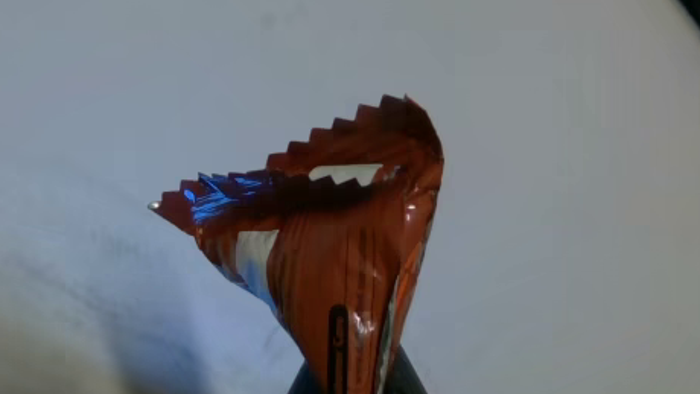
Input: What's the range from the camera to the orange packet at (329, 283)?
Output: 7.5 centimeters.
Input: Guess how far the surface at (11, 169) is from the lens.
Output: The depth is 14.6 centimeters.
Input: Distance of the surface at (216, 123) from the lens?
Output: Looks like 15.5 centimeters.
